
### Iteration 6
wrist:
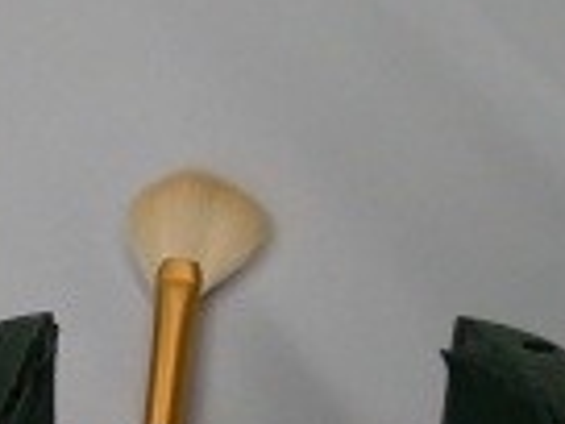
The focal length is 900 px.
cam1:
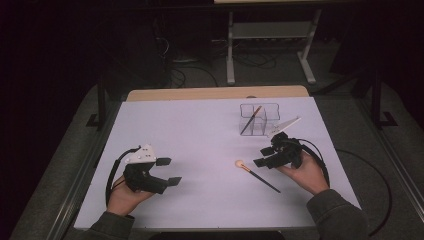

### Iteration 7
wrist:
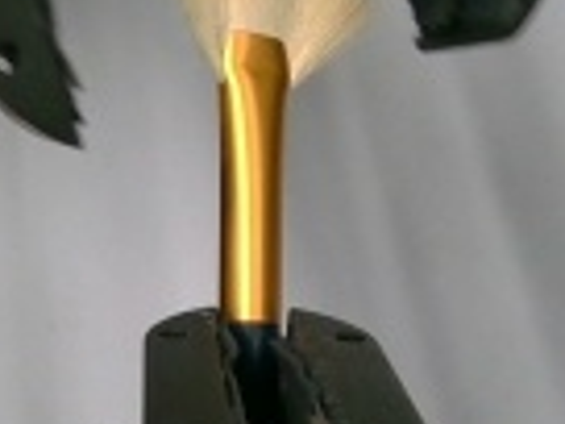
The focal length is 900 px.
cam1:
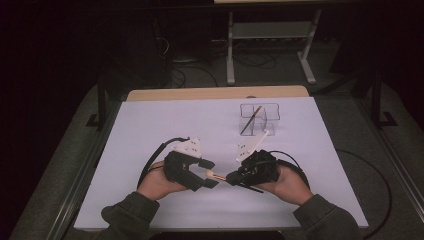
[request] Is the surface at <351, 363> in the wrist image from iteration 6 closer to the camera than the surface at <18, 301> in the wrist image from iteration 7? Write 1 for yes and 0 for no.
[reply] 1
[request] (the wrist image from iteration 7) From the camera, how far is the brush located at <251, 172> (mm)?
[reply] Approx. 94 millimeters.
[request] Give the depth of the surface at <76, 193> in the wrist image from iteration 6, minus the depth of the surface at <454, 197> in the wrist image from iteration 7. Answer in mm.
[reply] -57 millimeters.
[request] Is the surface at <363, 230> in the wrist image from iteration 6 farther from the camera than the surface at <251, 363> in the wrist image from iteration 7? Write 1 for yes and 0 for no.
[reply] 1
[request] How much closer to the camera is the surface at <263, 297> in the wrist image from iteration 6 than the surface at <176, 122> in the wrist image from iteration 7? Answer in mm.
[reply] 81 millimeters.
